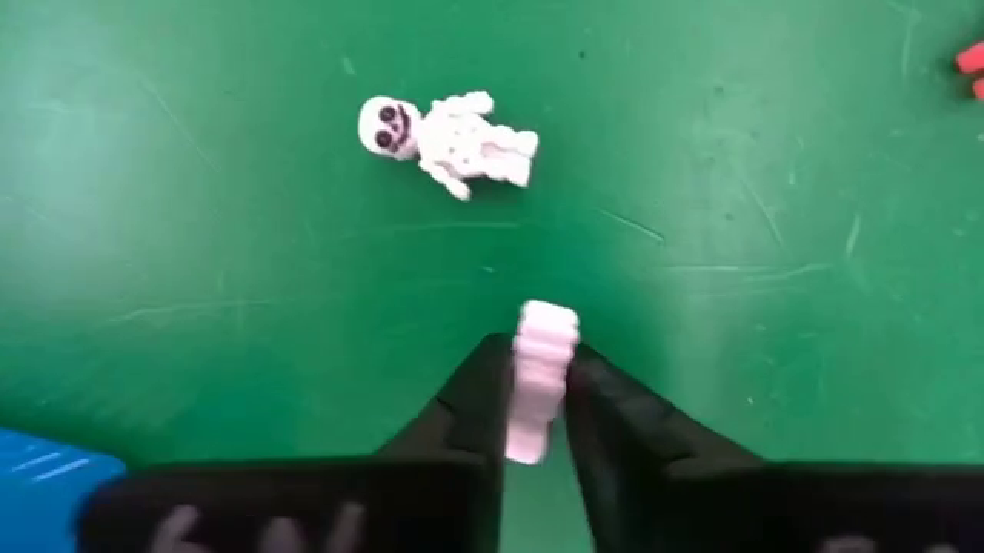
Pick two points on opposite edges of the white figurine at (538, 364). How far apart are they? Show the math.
Real size ≈ 3.3 cm
Edge pixels: (514, 461), (554, 305)
Apparent size = √((554 - 514)² + (461 - 305)²) = 161 px
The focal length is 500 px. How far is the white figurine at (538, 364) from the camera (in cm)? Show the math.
Distance = focal length × real size / apparent size = 500 × 3.3 / 161 = 10.2 cm
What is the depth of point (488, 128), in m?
0.10
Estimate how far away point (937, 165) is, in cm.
10.5
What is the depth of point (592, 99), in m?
0.11
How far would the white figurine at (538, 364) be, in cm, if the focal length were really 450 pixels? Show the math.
Distance = focal length × real size / apparent size = 450 × 3.3 / 161 = 9.2 cm
